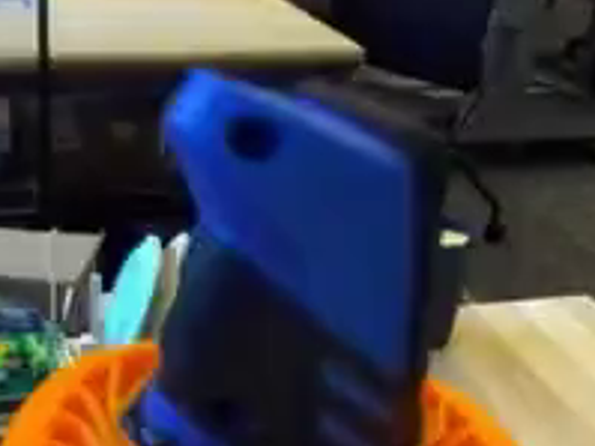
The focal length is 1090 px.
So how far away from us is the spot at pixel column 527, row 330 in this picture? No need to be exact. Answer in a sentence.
Relative to the camera, the spot at pixel column 527, row 330 sits at a depth of 0.99 m.
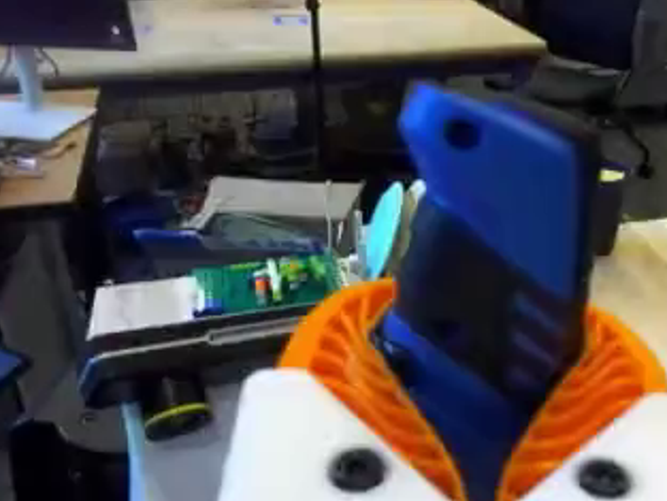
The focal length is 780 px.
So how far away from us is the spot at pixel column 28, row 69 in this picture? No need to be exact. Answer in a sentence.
Relative to the camera, the spot at pixel column 28, row 69 sits at a depth of 1.70 m.
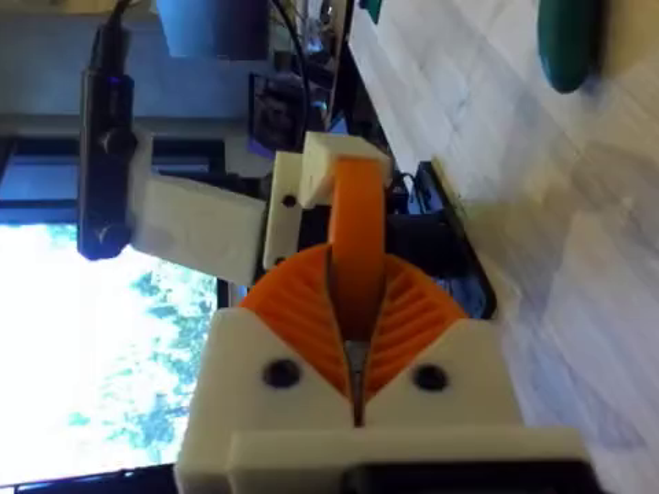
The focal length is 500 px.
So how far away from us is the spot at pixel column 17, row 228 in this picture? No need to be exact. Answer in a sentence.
Relative to the camera, the spot at pixel column 17, row 228 sits at a depth of 3.45 m.
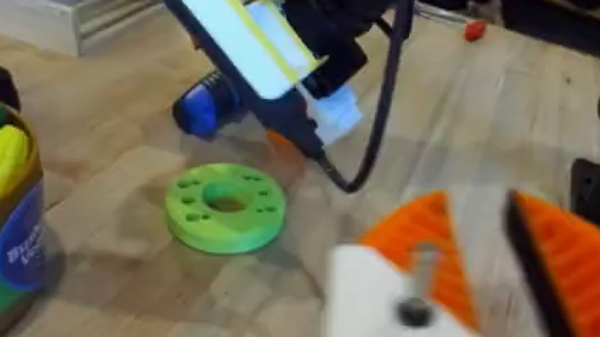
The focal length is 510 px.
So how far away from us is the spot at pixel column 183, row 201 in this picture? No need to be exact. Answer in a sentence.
Relative to the camera, the spot at pixel column 183, row 201 sits at a depth of 0.39 m.
